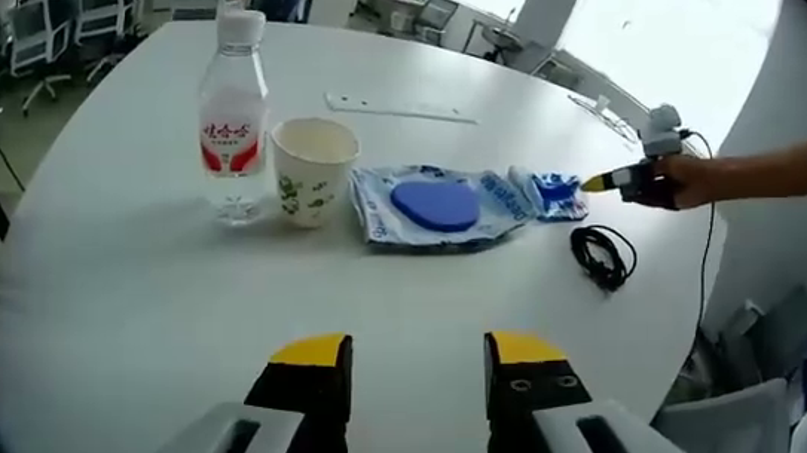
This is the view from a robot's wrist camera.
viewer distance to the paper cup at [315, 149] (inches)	10.6
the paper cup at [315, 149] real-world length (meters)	0.093
